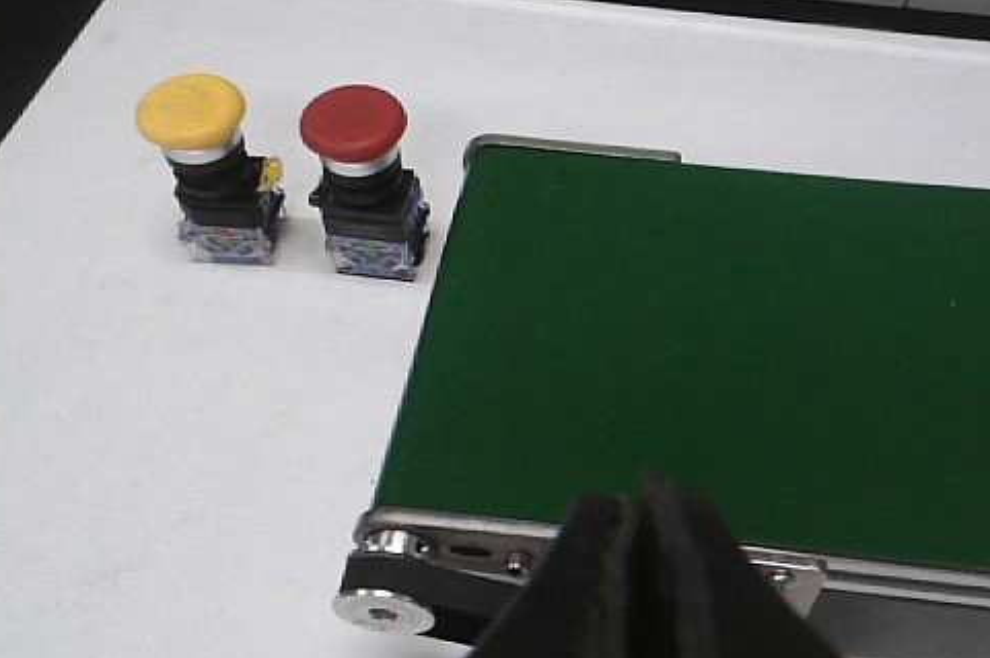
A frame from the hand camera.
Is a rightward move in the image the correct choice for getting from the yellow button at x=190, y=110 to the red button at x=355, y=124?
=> yes
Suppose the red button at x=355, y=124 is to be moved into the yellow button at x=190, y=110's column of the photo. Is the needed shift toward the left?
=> yes
